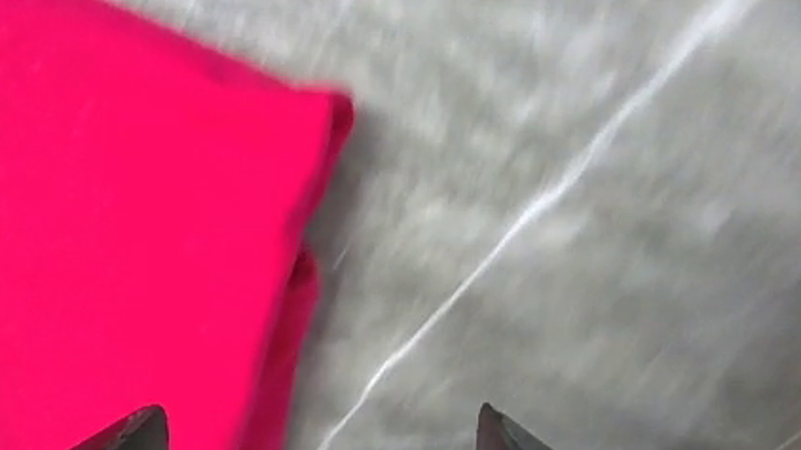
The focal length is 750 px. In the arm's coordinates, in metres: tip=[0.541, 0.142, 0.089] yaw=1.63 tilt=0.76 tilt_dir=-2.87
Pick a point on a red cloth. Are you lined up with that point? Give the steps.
Red cloth: at (16, 213)
Spot straight below the gripper: (378, 365)
Gap right in the image ≈ -0.102 m
Gap up in the image ≈ 0.045 m
Image right, in the arm's axes = (cos(yaw), sin(yaw)) = (cos(1.63), sin(1.63)) = (-0.059, 0.998)
Image up, in the arm's axes = (-sin(yaw), cos(yaw)) = (-0.998, -0.059)
Move = gap right * image right + gap up * image up = -0.102 * (-0.059, 0.998) + 0.045 * (-0.998, -0.059) = (-0.039, -0.104) m
New position = tip + move = (0.541, 0.142) + (-0.039, -0.104) = (0.502, 0.038) m
Length of the move = sqrt((-0.039)^2 + (-0.104)^2) = 0.111 m
Lined up (within 0.02 m)? 0.111 >= 0.02, so no
